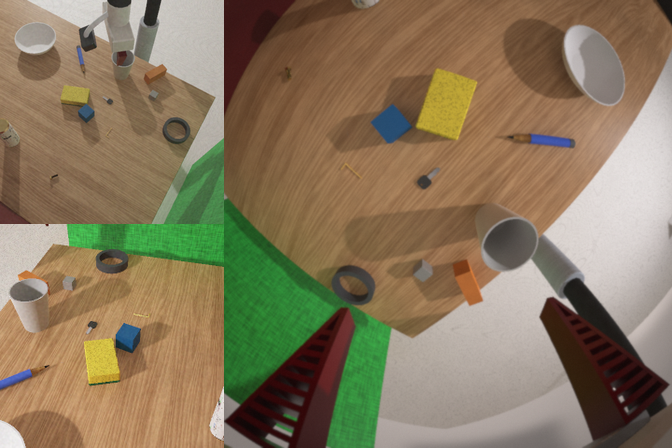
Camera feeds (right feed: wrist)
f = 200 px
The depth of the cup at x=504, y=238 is 14 inches.
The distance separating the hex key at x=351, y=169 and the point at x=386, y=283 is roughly 10 inches.
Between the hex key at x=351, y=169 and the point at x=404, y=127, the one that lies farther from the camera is the hex key at x=351, y=169.
